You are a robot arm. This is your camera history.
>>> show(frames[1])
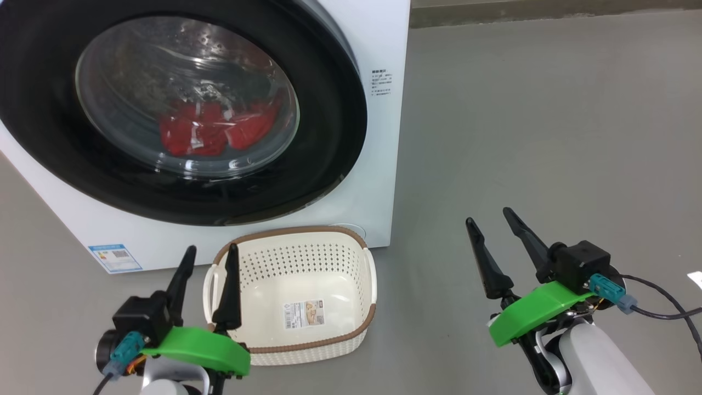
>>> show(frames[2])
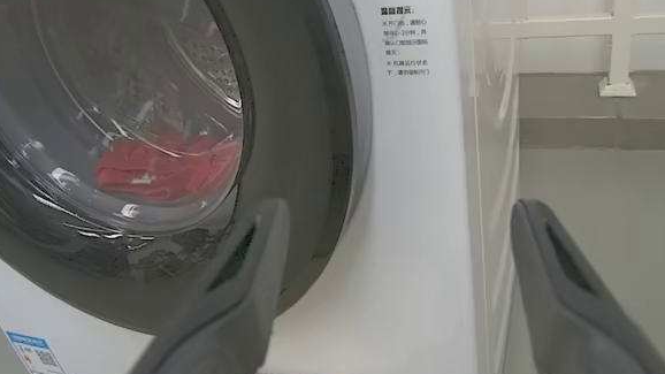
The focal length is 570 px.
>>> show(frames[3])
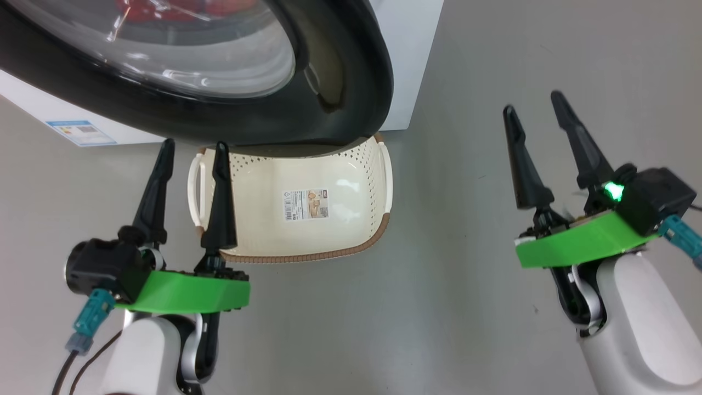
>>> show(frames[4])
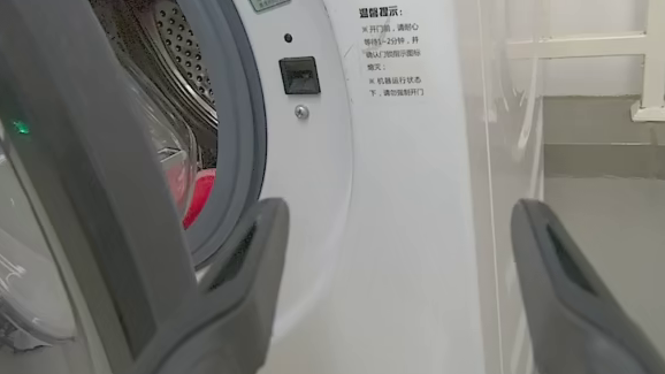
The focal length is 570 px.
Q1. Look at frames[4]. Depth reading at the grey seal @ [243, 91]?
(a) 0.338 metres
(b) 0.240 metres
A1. (a)

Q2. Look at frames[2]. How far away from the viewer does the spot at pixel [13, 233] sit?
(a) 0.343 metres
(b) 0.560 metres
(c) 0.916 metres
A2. (b)

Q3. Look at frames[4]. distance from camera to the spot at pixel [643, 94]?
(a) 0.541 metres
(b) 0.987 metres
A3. (b)

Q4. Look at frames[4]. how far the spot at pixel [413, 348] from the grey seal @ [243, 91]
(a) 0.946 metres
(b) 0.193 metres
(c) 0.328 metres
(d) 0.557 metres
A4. (b)

